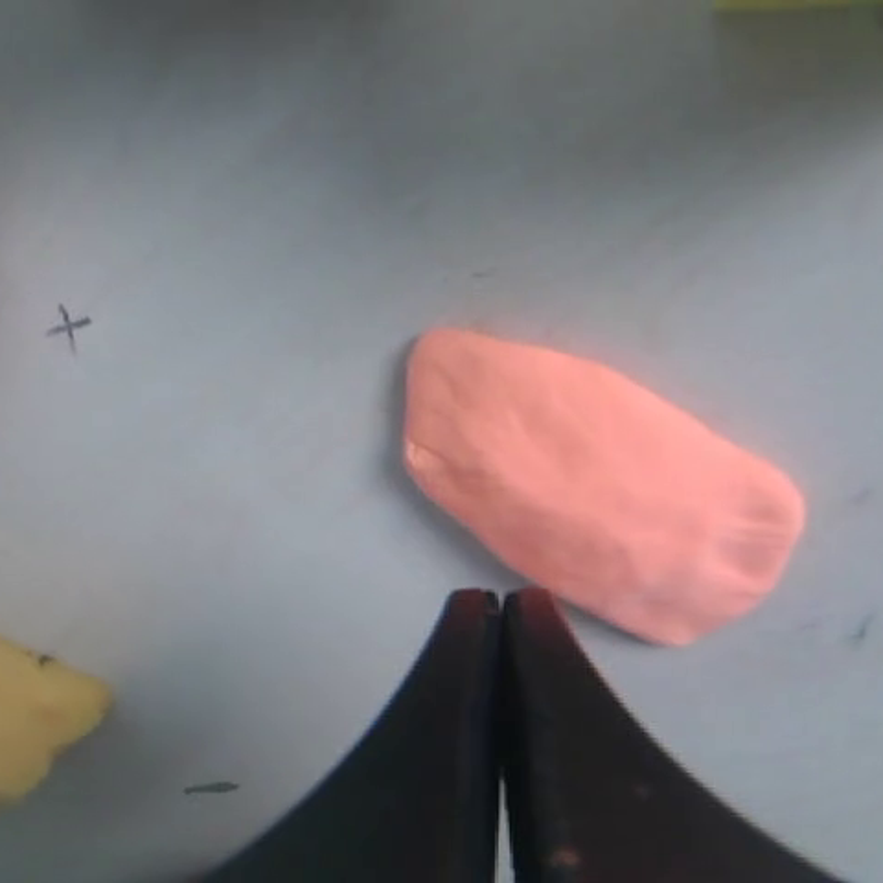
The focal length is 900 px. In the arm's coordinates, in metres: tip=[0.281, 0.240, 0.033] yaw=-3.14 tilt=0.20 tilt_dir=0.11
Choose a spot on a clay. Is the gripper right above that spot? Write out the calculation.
Clay: at (595, 486)
Where the gripper would land: (542, 521)
Offset right in the image ~ 0.009 m
Offset up in the image ~ 0.007 m
Image right, in the arm's axes = (cos(yaw), sin(yaw)) = (cos(-3.14), sin(-3.14)) = (-1.000, -0.002)
Image up, in the arm's axes = (-sin(yaw), cos(yaw)) = (0.002, -1.000)
Move = offset right * image right + offset up * image up = 0.009 * (-1.000, -0.002) + 0.007 * (0.002, -1.000) = (-0.009, -0.007) m
New position = tip + move = (0.281, 0.240) + (-0.009, -0.007) = (0.272, 0.233) m
Length of the move = sqrt((-0.009)**2 + (-0.007)**2) = 0.011 m
Lined up (within 0.02 m)? 0.011 < 0.02, so yes
